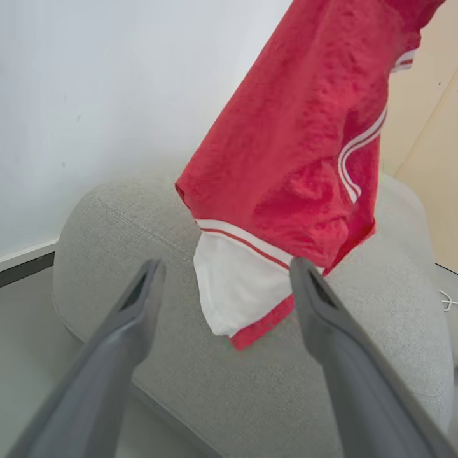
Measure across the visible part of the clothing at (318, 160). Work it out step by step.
Real span ≈ 15.2 cm
Edge pixels: (228, 101), (375, 197)
Span in pixels = √((375 - 228)² + (197 - 101)²) = 176 px
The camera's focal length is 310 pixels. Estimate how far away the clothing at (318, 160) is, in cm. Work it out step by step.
Distance from the camera = focal length × real span / span in pixels = 310 × 15.2 / 176 = 26.8 cm
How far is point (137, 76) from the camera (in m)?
0.67
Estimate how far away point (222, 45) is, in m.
0.86
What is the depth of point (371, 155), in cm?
25.8
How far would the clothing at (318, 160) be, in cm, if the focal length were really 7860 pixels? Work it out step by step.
Distance from the camera = focal length × real span / span in pixels = 7860 × 15.2 / 176 = 678.8 cm
